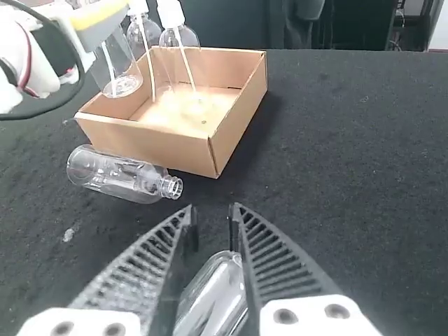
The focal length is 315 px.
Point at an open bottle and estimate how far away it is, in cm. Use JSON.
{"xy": [120, 174], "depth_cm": 26.8}
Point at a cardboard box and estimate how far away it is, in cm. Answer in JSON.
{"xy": [210, 149], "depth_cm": 25.8}
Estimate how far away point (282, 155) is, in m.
0.288
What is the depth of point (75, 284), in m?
0.233
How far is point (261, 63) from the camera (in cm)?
32.3
